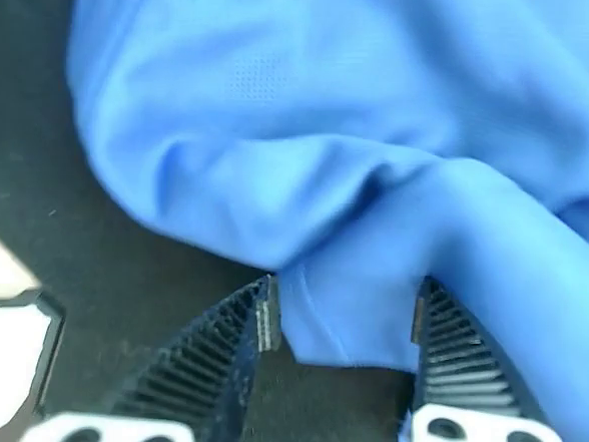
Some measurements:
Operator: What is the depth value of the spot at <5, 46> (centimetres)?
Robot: approximately 16.4 centimetres
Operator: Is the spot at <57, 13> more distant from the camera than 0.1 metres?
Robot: yes
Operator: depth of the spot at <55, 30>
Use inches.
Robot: approximately 6.3 inches
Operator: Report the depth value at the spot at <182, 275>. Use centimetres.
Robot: approximately 19.5 centimetres
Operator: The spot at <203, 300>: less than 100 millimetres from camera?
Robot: no
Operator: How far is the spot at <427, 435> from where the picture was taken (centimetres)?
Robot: approximately 7.5 centimetres
